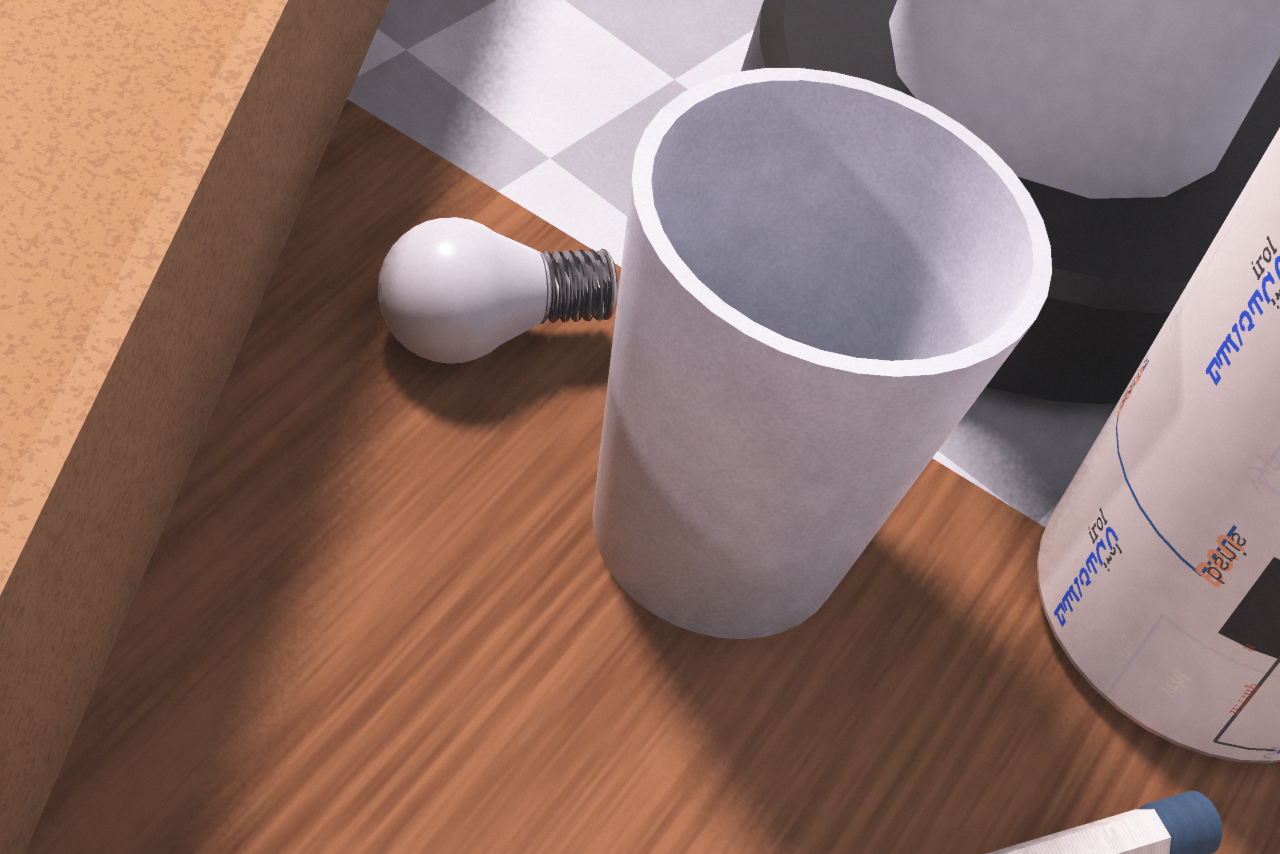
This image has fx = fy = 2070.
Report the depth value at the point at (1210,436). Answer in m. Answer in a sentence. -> The distance between the lens and the point at (1210,436) is 0.325 metres.
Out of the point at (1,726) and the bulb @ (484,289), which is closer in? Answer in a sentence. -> Of the point at (1,726) and the bulb @ (484,289), the camera is closer to the point at (1,726).
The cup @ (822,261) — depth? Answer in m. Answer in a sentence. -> The range from the camera to the cup @ (822,261) is 0.360 metres.
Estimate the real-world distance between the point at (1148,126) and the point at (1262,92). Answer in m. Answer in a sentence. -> The 3D distance between the point at (1148,126) and the point at (1262,92) comes to 0.062 metres.
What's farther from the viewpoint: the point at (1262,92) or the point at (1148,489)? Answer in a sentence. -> Of the pair the point at (1262,92) and the point at (1148,489), the one farther out is the point at (1262,92).
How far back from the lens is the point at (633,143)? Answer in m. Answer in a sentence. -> The camera's distance to the point at (633,143) comes out to 0.443 metres.
